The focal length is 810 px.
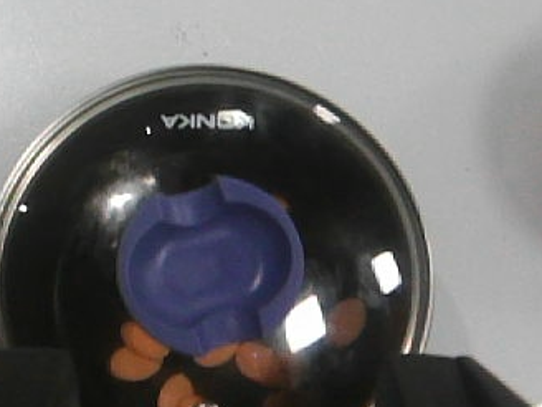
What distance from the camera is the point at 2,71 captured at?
411 mm

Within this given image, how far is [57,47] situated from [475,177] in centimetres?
22.3

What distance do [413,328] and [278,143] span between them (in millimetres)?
88

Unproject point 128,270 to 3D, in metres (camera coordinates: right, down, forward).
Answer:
(-0.046, 0.022, 0.260)

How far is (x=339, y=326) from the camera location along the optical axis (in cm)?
30.7

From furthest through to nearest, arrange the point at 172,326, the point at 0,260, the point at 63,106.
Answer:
1. the point at 63,106
2. the point at 0,260
3. the point at 172,326

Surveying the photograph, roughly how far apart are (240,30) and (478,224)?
0.155 meters

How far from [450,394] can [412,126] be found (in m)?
0.321

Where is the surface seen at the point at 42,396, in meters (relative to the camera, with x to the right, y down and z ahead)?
(-0.028, 0.024, 0.098)

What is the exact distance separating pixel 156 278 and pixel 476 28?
247mm

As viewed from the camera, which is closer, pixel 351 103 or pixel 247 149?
pixel 247 149

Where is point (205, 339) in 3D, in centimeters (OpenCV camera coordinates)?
(-2.1, 4.5, 26.3)

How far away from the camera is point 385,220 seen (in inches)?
12.46

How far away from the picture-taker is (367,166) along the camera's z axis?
319 millimetres

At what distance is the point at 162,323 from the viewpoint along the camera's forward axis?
0.262 metres

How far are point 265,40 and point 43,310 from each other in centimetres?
18.9

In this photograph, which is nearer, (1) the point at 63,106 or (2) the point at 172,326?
(2) the point at 172,326

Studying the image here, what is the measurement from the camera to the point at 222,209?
10.67 inches

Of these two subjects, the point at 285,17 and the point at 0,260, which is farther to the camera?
the point at 285,17

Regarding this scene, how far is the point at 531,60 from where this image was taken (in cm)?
42.8

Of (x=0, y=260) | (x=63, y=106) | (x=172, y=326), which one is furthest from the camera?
(x=63, y=106)

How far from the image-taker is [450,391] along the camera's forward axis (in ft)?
0.350

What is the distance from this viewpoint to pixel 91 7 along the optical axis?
420 mm
